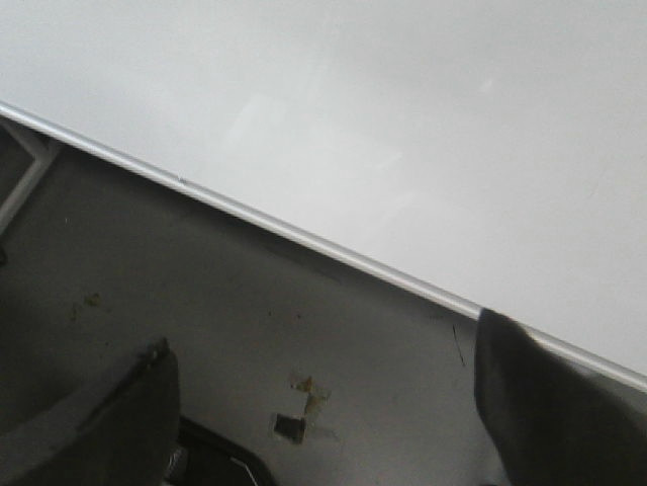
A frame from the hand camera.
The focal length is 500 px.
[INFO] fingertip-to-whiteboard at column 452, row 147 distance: 316 mm
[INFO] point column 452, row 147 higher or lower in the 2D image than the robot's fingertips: higher
